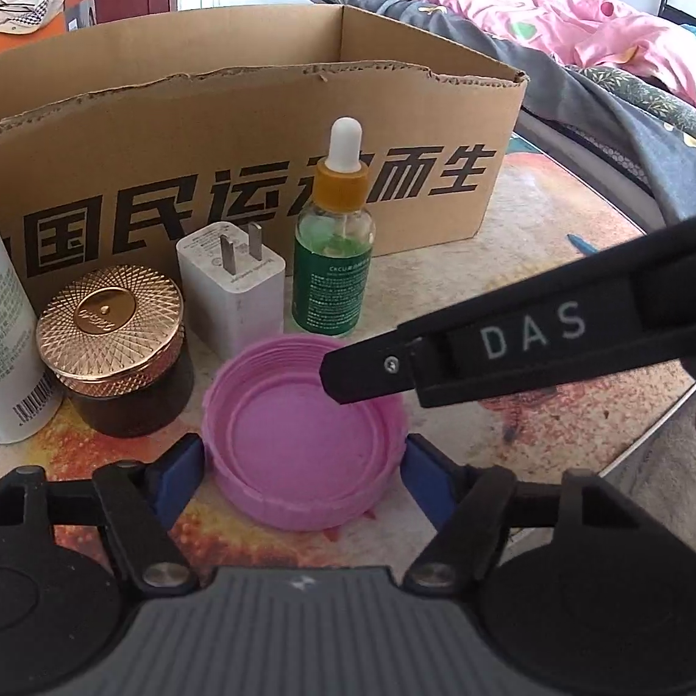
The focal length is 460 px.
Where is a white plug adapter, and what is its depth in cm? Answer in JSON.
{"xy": [234, 285], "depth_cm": 16.6}
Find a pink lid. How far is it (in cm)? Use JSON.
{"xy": [304, 438], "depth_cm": 15.4}
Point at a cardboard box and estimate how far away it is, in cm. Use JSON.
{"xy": [237, 121], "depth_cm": 16.2}
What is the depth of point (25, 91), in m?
0.272
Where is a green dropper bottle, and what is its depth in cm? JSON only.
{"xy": [334, 249], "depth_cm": 17.6}
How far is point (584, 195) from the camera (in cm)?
34.9
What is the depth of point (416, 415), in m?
0.189
